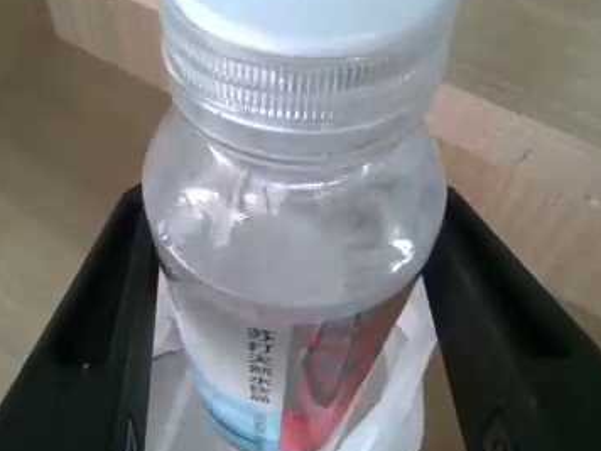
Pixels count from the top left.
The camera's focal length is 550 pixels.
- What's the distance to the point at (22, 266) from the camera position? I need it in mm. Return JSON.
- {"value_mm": 450}
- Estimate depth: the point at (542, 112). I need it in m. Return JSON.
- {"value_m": 0.212}
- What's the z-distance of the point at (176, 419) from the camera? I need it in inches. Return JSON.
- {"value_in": 15.1}
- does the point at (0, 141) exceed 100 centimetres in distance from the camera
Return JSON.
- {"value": false}
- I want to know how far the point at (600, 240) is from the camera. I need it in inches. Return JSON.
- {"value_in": 16.4}
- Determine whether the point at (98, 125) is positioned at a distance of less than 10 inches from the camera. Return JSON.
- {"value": false}
